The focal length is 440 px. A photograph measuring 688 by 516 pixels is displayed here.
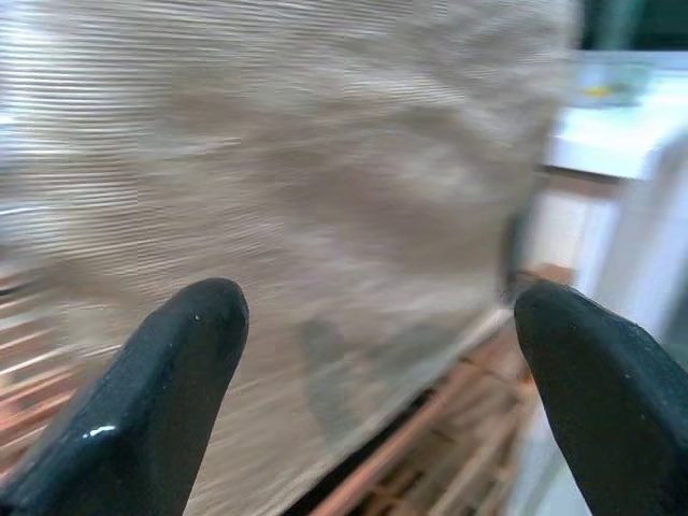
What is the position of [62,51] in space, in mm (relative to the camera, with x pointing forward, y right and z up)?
(117, -77, 56)

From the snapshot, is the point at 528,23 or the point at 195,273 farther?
the point at 528,23

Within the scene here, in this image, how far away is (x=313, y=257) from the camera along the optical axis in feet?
0.676

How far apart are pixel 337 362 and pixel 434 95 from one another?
156 millimetres

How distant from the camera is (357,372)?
27.2 centimetres

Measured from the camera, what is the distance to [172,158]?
138 mm

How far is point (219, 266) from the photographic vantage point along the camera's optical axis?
0.540 ft

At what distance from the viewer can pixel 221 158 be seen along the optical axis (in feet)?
0.492

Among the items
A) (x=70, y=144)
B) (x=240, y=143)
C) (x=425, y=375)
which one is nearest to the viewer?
(x=70, y=144)

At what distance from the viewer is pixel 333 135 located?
7.27 inches

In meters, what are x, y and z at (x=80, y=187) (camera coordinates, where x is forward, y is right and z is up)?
(0.125, -0.077, 0.020)

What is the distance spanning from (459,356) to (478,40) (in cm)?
25.4

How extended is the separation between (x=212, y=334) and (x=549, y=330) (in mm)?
67

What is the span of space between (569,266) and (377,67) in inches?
19.51

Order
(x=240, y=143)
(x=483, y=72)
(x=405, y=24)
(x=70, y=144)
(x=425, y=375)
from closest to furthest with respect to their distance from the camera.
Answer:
(x=70, y=144) → (x=240, y=143) → (x=405, y=24) → (x=483, y=72) → (x=425, y=375)

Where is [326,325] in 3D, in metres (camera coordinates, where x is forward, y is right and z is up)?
(0.234, -0.012, -0.036)

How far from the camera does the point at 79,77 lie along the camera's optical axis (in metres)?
0.119

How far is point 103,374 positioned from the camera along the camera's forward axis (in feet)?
0.206

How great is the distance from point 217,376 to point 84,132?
84 millimetres

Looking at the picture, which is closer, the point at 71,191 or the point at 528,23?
the point at 71,191

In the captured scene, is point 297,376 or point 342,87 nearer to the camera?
point 342,87

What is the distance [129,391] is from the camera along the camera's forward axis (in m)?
0.060

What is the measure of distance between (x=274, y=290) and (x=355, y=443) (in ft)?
0.517
